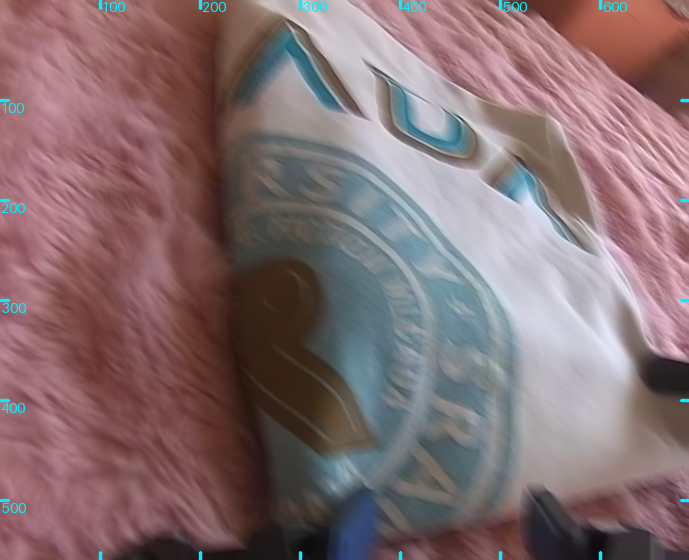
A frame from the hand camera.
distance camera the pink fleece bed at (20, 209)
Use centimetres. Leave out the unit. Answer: 16.7
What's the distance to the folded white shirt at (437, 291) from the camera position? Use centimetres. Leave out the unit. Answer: 20.5
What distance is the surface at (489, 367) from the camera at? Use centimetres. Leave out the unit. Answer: 19.3
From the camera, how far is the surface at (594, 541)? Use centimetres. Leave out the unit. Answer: 8.5
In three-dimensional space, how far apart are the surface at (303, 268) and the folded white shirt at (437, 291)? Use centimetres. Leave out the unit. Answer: 5.1
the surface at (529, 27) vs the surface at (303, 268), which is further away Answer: surface at (529, 27)
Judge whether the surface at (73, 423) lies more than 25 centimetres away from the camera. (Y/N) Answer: N
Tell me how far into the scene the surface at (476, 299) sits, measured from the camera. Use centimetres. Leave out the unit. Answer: 21.4
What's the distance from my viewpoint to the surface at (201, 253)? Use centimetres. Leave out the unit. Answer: 20.1
